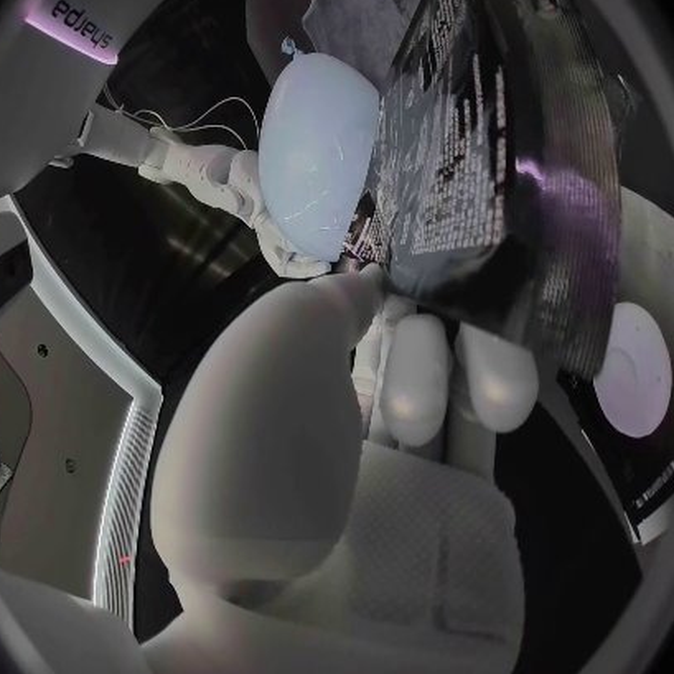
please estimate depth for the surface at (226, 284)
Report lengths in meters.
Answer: 1.279
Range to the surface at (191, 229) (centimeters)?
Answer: 104.0
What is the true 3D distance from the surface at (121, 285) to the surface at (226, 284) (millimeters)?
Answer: 706
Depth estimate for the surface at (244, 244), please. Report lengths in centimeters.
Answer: 121.9
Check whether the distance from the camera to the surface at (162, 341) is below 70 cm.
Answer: No.
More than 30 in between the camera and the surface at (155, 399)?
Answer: Yes.
